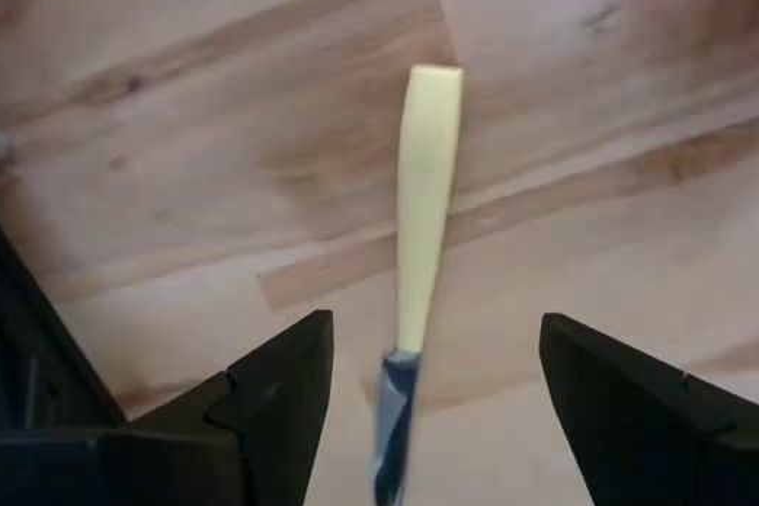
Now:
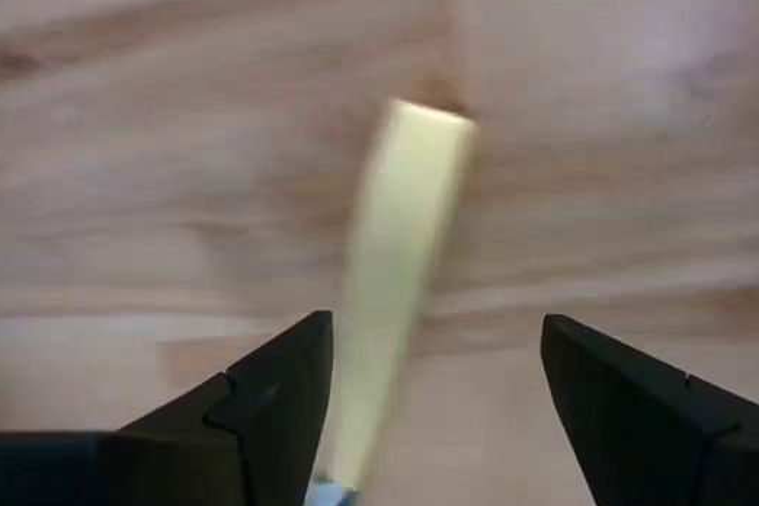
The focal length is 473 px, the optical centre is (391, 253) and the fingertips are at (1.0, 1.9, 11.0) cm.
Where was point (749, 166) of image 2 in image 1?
[637, 72]
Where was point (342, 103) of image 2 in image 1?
[372, 74]
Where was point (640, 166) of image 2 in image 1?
[573, 83]
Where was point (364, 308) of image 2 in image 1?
[410, 219]
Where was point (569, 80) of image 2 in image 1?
[520, 34]
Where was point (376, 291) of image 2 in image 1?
[417, 204]
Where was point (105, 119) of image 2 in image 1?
[203, 114]
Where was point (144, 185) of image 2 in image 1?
[236, 157]
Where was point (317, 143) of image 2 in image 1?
[358, 104]
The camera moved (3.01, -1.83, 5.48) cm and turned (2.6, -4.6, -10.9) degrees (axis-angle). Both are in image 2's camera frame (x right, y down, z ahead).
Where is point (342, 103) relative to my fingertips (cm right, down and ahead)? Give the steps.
Match in image 1: (372, 74)
Lens distortion: small
Without the rotation = (372, 74) rotated by (-2.6, 4.6, 10.9) degrees = (442, 101)
Shift in x = 442 - 342 = 100 px
Pixels from centre = 442 - 391 = 51 px
Depth = (focal length * move right - pixels from centre * move ahead) / shift = (473 * 3.01 - 51 * 5.48) / 100 = (1423.73 - 279.48) / 100 = 1144.25 / 100 = 11.4 cm
Right of the camera = (x - centre x) * depth / focal length = (342 - 391) * 11.4 / 473 = -1.2 cm
Down from the camera = (y - centre y) * depth / focal length = (103 - 253) * 11.4 / 473 = -3.6 cm
From the fingertips = (right, down, depth) - fingertips = (-1.2, -3.6, 11.4) - (1.0, 1.9, 11.0) = (-2.2, -5.5, 0.4) cm
Between the fingers? no
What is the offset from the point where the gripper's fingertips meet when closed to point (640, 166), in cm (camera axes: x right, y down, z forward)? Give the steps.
Match in image 1: (573, 83)
Lens distortion: small
Without the rotation = (573, 83) rotated by (-2.6, 4.6, 10.9) degrees = (643, 143)
Shift in y = 143 - 166 = -23 px
Pixels from centre = 143 - 253 = -110 px
Depth = (focal length * move down - pixels from centre * move ahead) / shift = (473 * (-1.83) - (-110) * 5.48) / (-23) = (-865.59 - (-602.8)) / (-23) = -262.79 / (-23) = 11.4 cm
Right of the camera = (x - centre x) * depth / focal length = (640 - 391) * 11.4 / 473 = 6.0 cm
Down from the camera = (y - centre y) * depth / focal length = (166 - 253) * 11.4 / 473 = -2.1 cm
From the fingertips = (right, down, depth) - fingertips = (6.0, -2.1, 11.4) - (1.0, 1.9, 11.0) = (5.0, -4.0, 0.4) cm
Between the fingers? no
